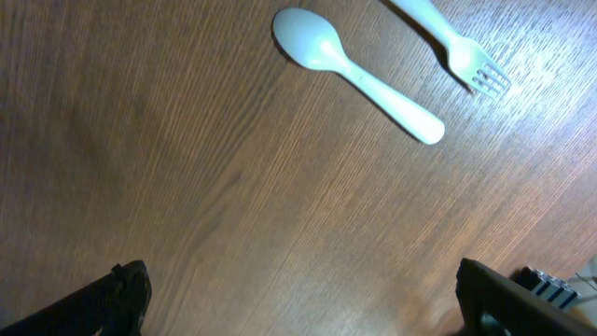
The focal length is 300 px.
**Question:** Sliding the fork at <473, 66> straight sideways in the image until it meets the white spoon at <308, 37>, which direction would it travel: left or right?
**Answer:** left

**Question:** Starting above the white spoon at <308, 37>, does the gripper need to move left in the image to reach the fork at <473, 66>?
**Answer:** no

